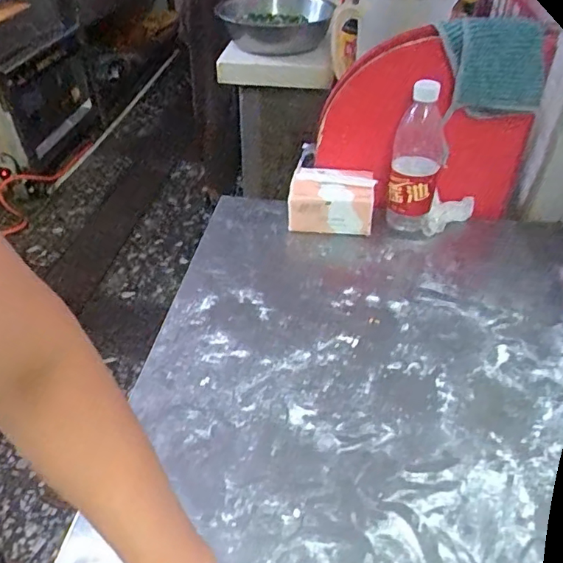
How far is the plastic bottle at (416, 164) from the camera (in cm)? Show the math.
Edges: (430, 79), (408, 232)
True size ≈ 21.9 cm
Size in pixels = √((430 - 408)² + (232 - 79)²) = 155 px
Focal length ≈ 530 px
Distance from the camera = focal length · true size / size in pixels = 530 · 21.9 / 155 = 74.9 cm
